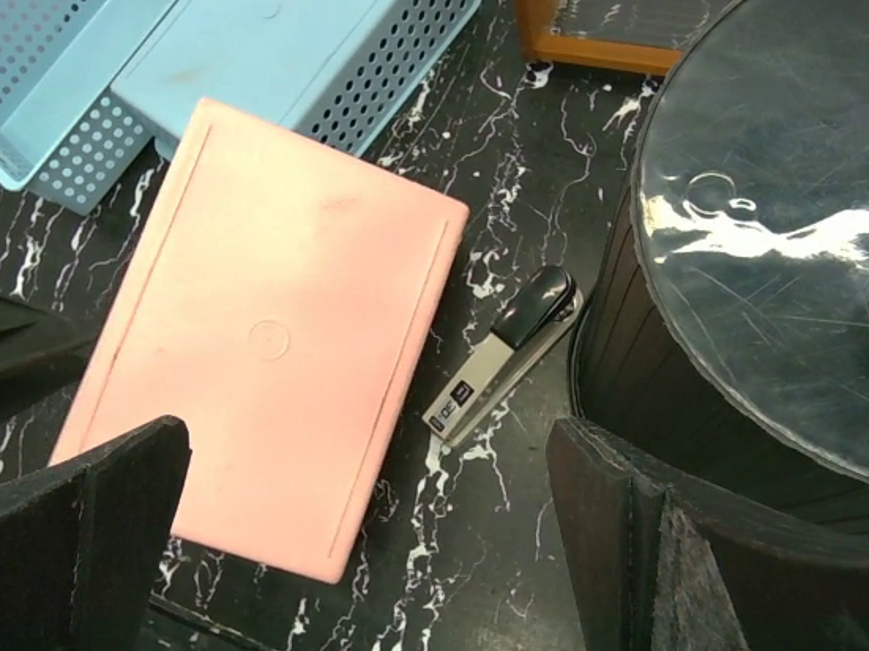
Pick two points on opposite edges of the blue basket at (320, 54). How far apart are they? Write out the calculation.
Actual size ≈ 26.7 cm
Opposite edges: (126, 66), (429, 66)
Apparent size = 429 - 126 = 303 px
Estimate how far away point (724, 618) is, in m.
0.073
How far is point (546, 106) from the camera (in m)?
0.514
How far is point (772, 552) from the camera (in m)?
0.066
